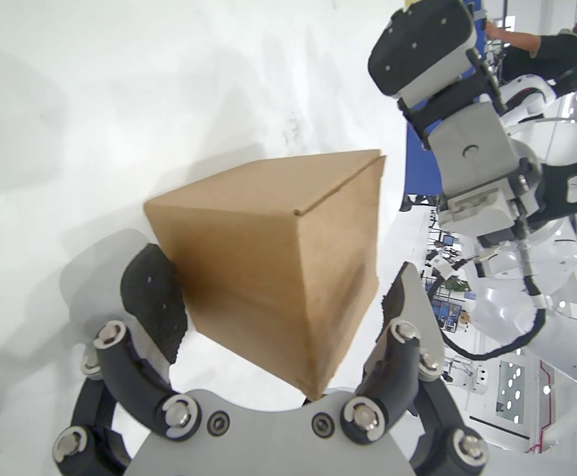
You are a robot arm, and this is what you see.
Input: So is pixel (468, 229) further from the camera than 20 centimetres, would you say?
Output: Nope
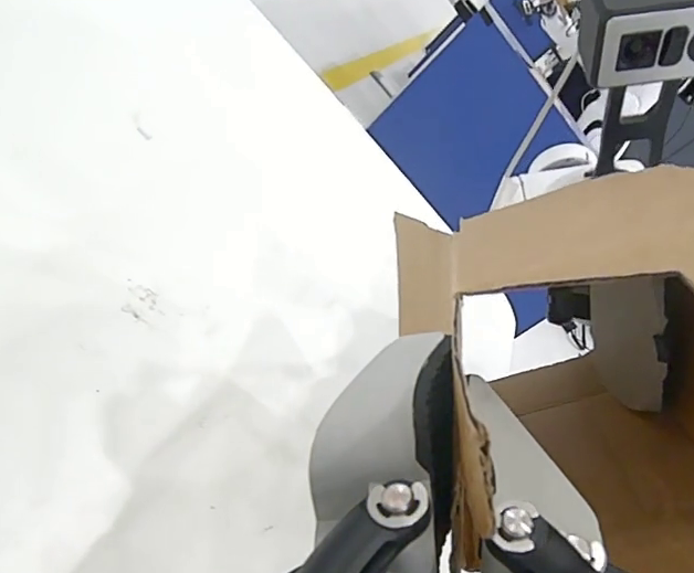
Input: So is pixel (556, 45) further from the camera than 200 centimetres, would you say?
Output: Yep
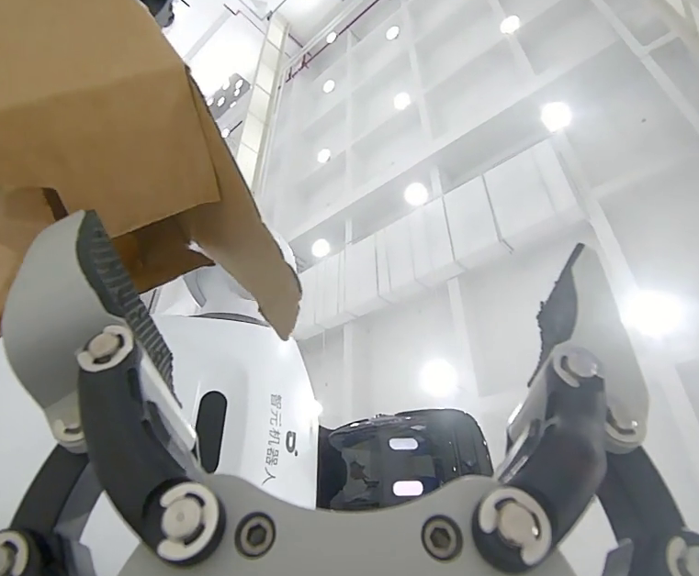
Input: So is pixel (298, 59) further from the camera than 300 centimetres, would you say?
Output: Yep
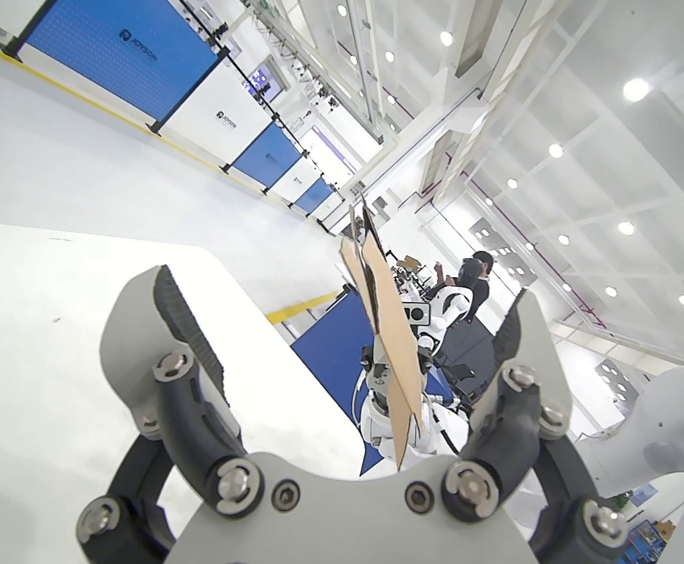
Input: So is pixel (34, 10) further from the camera than 100 centimetres, would you say?
Output: Yep
